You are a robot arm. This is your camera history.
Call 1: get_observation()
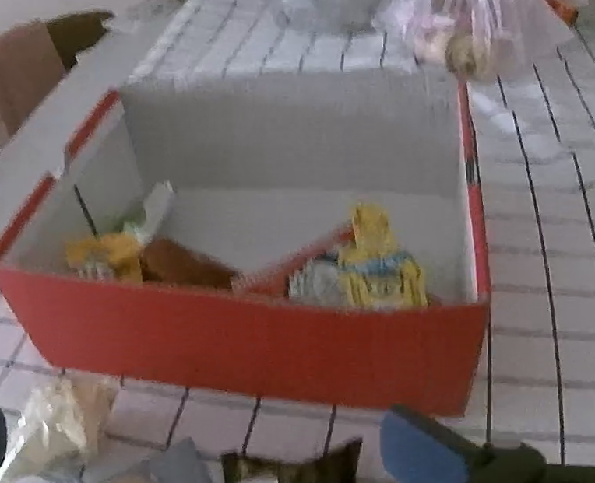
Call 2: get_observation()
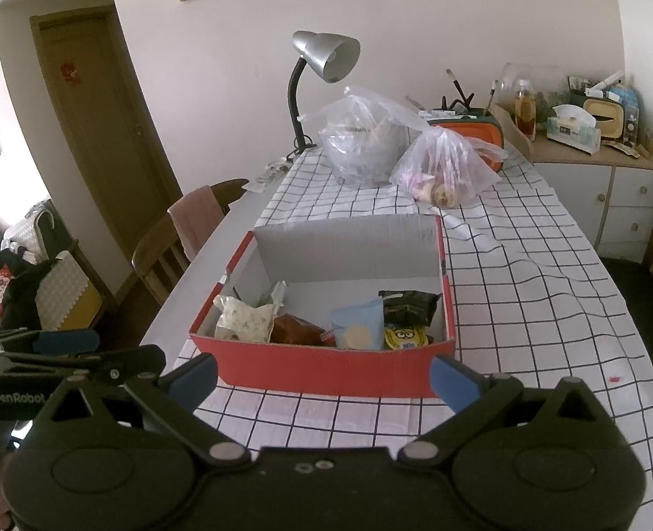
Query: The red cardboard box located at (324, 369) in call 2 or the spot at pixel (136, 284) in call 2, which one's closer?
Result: red cardboard box located at (324, 369) in call 2
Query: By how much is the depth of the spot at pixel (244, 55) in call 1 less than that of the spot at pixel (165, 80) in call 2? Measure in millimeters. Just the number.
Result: 309
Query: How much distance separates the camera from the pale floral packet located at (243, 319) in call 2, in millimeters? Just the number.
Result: 344
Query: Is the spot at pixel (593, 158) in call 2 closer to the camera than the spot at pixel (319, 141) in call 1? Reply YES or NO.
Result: NO
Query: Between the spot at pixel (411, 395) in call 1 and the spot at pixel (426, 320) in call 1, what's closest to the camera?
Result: spot at pixel (426, 320) in call 1
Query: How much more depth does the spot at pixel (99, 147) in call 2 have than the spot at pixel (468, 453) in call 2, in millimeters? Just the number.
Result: 1804
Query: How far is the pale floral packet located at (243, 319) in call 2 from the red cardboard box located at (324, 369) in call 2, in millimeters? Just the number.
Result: 101
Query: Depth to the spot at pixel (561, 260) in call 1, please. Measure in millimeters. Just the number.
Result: 413
